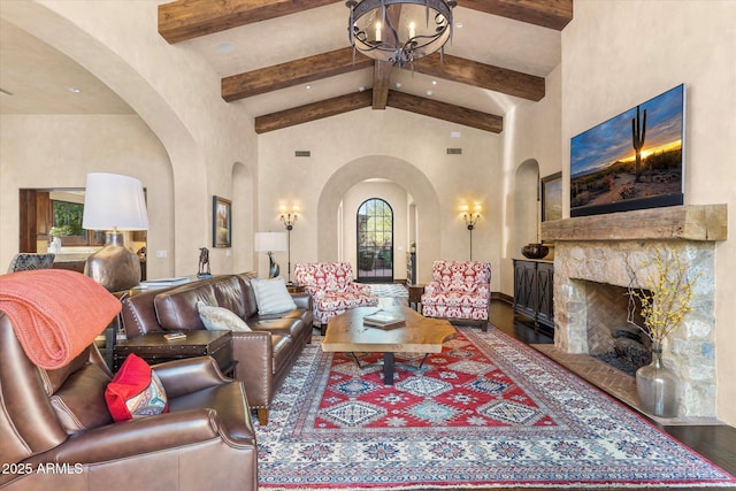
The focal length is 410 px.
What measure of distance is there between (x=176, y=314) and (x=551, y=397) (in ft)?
9.49

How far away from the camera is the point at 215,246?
6.54 meters

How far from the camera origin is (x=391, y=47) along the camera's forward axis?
3.33m

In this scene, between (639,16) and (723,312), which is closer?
(723,312)

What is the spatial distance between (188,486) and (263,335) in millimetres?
1444

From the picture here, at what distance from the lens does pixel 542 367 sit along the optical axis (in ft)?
13.0

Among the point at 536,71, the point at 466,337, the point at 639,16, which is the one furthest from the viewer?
the point at 536,71

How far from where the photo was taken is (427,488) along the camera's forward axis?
6.68ft

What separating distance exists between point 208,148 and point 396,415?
493 centimetres

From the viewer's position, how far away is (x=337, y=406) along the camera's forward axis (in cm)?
308

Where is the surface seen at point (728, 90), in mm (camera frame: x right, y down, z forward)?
(2288, -985, 2604)

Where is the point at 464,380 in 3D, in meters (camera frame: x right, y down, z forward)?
(0.86, 1.20, 3.66)

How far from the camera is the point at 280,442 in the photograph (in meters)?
2.52

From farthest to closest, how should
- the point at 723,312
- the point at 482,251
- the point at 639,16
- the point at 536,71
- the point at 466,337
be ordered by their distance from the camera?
the point at 482,251, the point at 536,71, the point at 466,337, the point at 639,16, the point at 723,312

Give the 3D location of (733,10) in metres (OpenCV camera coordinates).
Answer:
(2.28, -1.46, 2.56)

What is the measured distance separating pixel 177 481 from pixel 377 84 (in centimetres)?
705

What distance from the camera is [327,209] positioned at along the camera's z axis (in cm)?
948

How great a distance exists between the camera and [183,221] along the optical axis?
20.1ft

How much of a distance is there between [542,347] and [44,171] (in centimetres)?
820

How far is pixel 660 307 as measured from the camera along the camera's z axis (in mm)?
2934

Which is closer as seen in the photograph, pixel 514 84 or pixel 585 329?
pixel 585 329

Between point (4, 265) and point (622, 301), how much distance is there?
9128 millimetres
